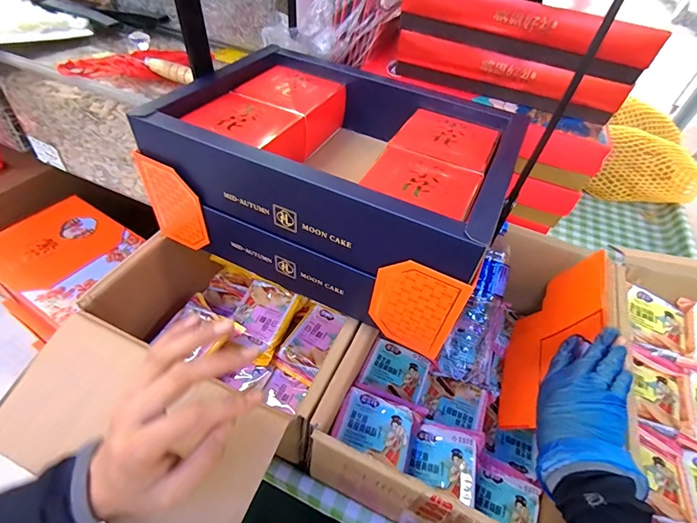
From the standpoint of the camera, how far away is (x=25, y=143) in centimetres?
68.0

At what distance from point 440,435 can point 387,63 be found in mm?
510

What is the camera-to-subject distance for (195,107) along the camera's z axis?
1.373ft

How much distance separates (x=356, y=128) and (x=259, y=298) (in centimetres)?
28.5

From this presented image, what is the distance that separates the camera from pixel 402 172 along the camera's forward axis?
0.37m

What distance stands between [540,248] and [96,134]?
68.9cm

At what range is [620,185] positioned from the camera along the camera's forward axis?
895mm

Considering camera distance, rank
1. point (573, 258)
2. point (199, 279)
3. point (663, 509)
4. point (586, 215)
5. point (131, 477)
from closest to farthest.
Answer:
point (131, 477) < point (663, 509) < point (573, 258) < point (199, 279) < point (586, 215)

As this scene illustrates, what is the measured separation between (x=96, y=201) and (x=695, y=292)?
1340mm

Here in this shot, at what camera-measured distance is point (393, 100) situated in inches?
19.55

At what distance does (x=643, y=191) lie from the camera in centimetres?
87.5

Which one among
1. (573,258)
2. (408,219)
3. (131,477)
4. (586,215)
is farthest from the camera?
(586,215)

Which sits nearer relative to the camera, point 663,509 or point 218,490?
point 218,490

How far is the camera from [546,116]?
480mm

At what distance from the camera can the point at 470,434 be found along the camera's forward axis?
1.484ft

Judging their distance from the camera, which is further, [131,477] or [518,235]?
[518,235]

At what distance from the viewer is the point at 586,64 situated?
10.70 inches

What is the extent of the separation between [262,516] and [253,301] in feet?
1.17

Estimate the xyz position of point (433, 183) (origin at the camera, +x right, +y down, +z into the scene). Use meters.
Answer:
(0.082, -0.075, 0.361)

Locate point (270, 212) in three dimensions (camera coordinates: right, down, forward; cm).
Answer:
(-7.7, -4.8, 36.8)

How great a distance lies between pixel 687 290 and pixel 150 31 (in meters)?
0.97

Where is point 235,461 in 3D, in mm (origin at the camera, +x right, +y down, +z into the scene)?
(-96, 170, 320)

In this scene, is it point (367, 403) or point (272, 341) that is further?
point (272, 341)
